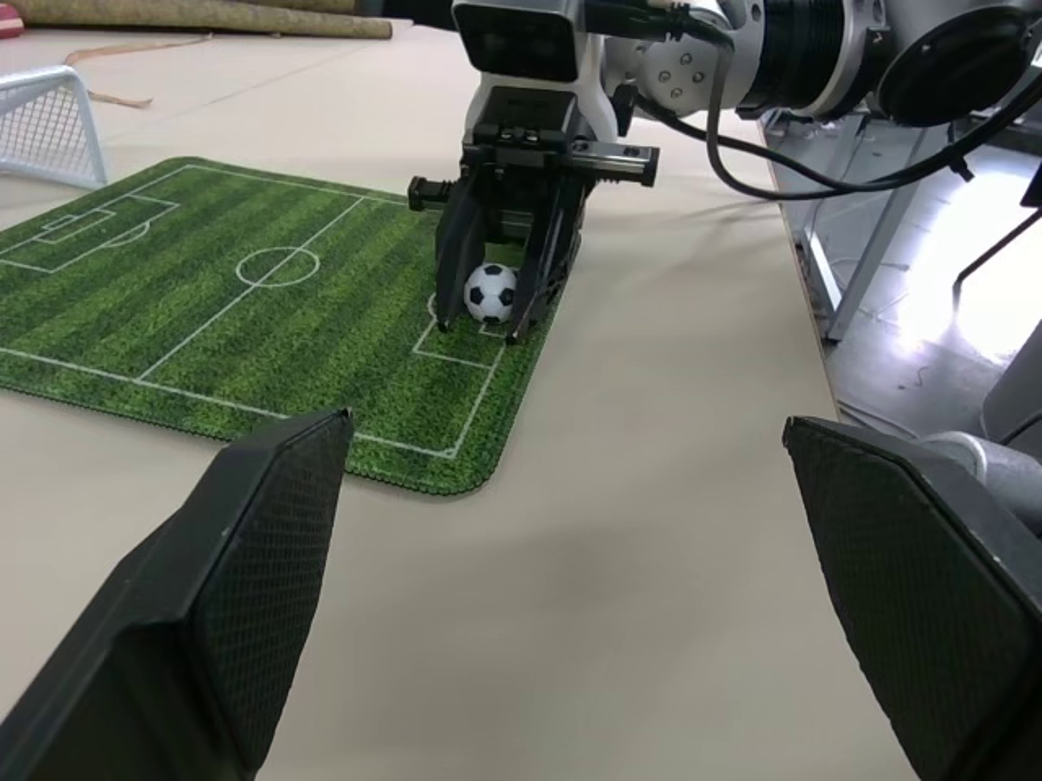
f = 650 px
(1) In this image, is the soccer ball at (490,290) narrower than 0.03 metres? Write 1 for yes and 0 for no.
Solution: 1
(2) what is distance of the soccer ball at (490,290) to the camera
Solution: Approximately 0.240 metres
